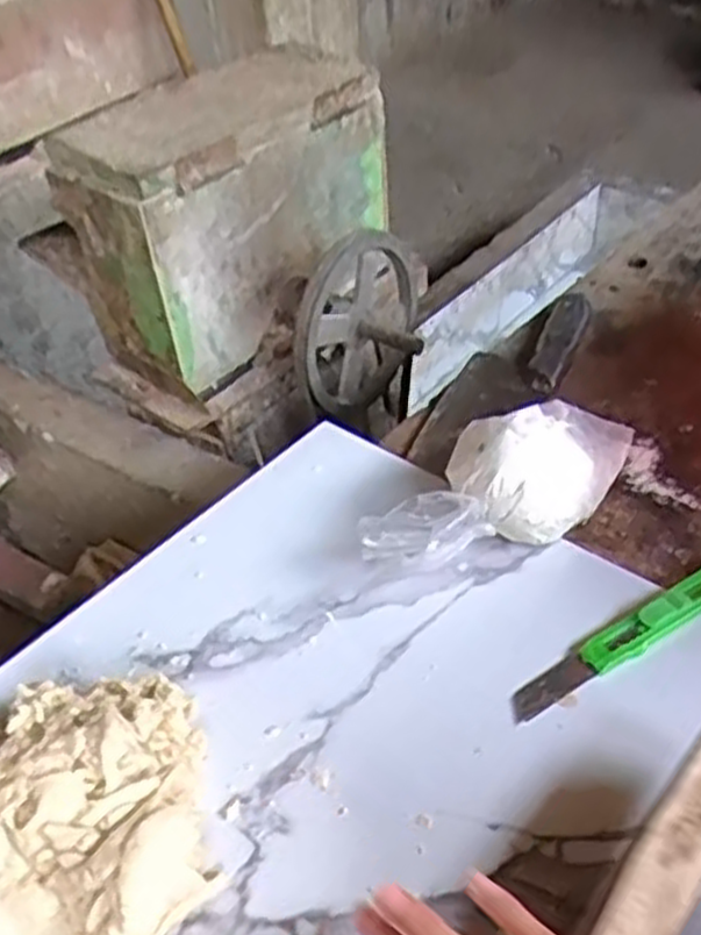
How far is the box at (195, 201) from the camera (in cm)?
100.7
